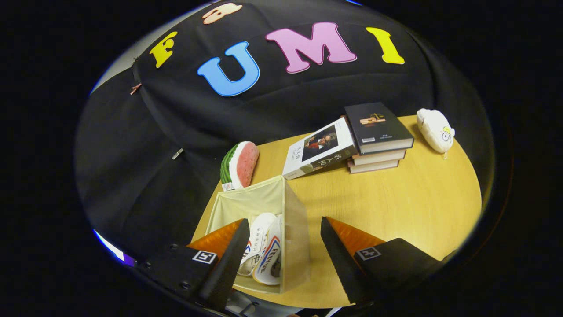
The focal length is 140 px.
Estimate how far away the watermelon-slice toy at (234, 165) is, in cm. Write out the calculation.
True size ≈ 15.0 cm
Edges: (221, 161), (253, 171)
Size in pixels = √((253 − 221)² + (171 − 161)²) = 34 px
Depth = focal length × true size / size in pixels = 140 × 15.0 / 34 = 61.8 cm
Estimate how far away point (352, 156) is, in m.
0.39
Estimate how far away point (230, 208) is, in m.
0.39
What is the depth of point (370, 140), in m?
0.35
